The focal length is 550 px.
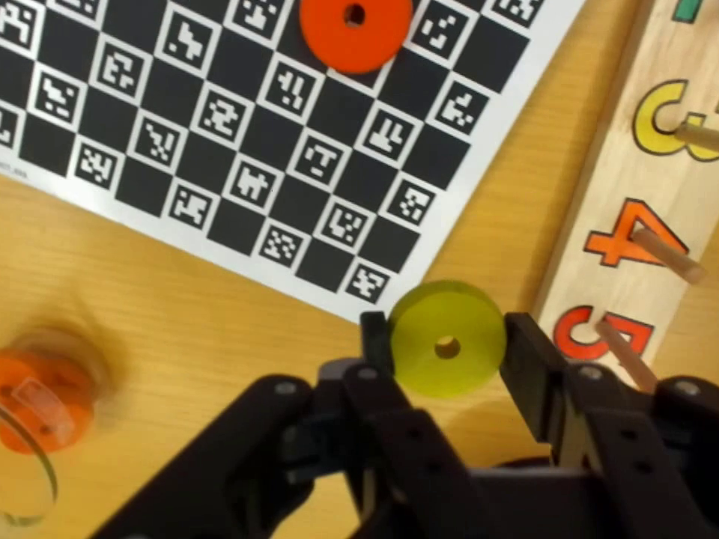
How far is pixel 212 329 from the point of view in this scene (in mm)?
252

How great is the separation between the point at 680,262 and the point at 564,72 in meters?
0.081

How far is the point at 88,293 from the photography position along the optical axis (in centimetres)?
24.6

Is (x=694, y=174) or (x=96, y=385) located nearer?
(x=694, y=174)

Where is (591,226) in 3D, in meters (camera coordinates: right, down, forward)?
(0.092, -0.017, 0.220)

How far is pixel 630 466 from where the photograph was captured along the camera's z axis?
89 mm

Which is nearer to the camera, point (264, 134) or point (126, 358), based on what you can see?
point (264, 134)

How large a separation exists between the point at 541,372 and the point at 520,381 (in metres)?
0.019

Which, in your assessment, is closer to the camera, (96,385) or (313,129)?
(313,129)

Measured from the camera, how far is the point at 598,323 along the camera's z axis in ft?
0.774

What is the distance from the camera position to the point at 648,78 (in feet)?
0.653

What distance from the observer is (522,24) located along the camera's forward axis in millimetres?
190

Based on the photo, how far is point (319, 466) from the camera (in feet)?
0.389

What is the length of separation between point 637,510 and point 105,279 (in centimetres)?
22.8

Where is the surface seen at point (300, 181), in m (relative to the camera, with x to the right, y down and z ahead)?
(-0.023, -0.035, 0.217)

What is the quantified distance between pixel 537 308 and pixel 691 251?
0.208 ft

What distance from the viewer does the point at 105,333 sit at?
0.254 m
